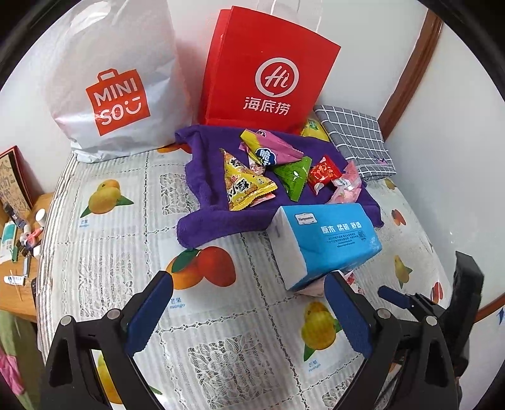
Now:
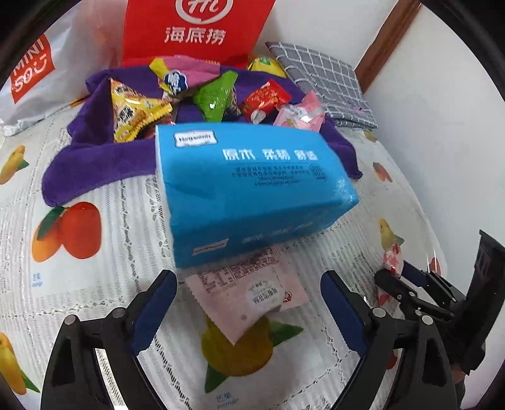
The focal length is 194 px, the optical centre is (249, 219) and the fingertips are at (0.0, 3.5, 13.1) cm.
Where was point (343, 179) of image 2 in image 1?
[374, 237]
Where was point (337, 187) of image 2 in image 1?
[371, 242]
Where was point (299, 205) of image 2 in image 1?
[354, 255]
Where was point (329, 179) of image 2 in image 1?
[367, 238]
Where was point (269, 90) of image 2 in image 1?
[327, 166]
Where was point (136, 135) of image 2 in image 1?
[250, 201]
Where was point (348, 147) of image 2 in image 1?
[375, 206]
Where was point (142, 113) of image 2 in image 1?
[255, 186]
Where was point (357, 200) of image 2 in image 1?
[381, 248]
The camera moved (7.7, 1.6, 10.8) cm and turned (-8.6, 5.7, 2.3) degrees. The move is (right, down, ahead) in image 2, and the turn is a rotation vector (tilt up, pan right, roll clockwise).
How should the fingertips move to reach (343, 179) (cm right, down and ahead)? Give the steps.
In image 1: (374, 237)
Lens distortion: too large to triangulate
Estimated depth ≈ 14.6 cm
Right of the camera ≈ 7.8 cm
Down from the camera ≈ -3.3 cm
From the fingertips = (right, down, depth) - fingertips = (7.8, -3.3, 14.6) - (0.0, 3.5, 13.1) = (7.8, -6.8, 1.5) cm
Between the fingers? no
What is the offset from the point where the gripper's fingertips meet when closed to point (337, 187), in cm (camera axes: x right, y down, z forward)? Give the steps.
In image 1: (371, 242)
Lens distortion: too large to triangulate
Estimated depth ≈ 13.8 cm
Right of the camera ≈ 6.9 cm
Down from the camera ≈ -2.4 cm
From the fingertips = (right, down, depth) - fingertips = (6.9, -2.4, 13.8) - (0.0, 3.5, 13.1) = (6.9, -5.9, 0.7) cm
Between the fingers? no
